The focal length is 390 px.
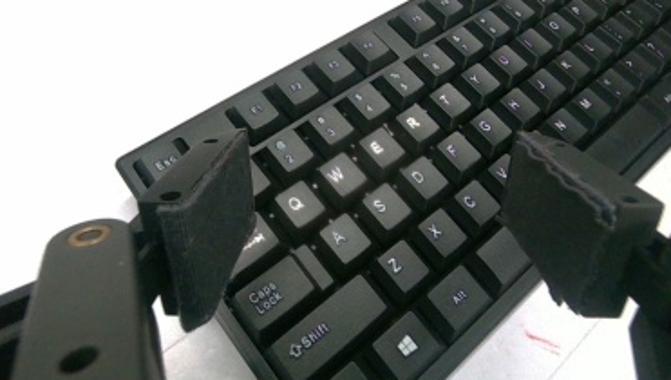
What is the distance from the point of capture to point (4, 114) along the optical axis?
166mm

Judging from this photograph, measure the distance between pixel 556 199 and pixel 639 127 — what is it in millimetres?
118

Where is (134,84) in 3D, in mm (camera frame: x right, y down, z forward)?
(-89, -47, 177)

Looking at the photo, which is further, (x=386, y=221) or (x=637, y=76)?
(x=637, y=76)

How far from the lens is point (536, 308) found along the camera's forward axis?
0.478ft

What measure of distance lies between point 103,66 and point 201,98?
0.048 m

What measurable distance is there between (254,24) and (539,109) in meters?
0.140

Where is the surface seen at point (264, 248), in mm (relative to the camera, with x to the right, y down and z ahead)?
(-23, 19, 129)

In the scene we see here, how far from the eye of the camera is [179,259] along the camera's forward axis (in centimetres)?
7.6

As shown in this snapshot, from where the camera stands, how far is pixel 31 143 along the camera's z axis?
16.1cm

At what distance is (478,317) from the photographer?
0.421 feet

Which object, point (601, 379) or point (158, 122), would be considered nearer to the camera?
point (601, 379)

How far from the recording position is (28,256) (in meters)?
0.143

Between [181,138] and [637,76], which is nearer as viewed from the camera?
[181,138]

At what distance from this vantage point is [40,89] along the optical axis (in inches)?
6.80

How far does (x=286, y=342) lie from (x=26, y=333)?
0.074 metres

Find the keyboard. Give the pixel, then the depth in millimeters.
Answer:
(404, 158), 148 millimeters

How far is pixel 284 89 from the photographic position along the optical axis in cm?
15.4
